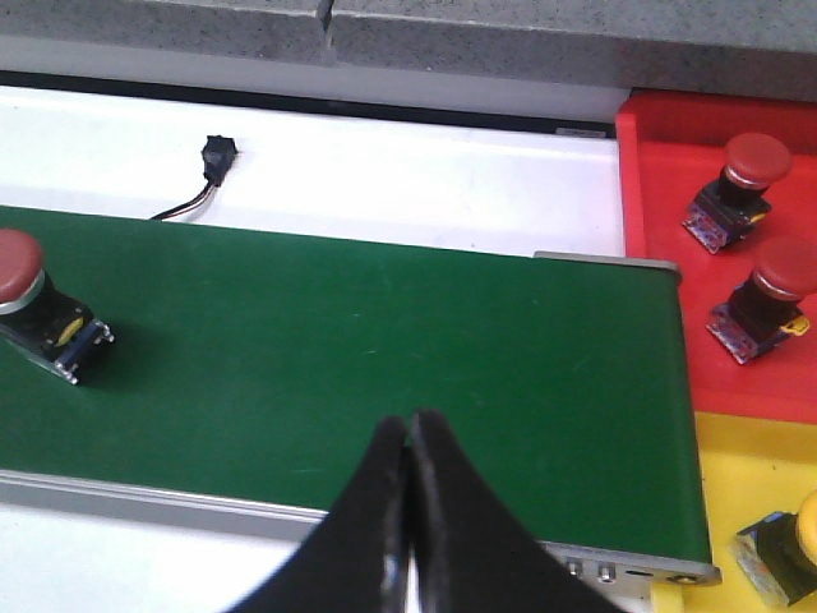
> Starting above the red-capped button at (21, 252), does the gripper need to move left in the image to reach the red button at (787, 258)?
no
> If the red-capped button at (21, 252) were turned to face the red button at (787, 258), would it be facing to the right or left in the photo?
right
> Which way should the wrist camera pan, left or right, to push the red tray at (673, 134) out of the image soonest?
left
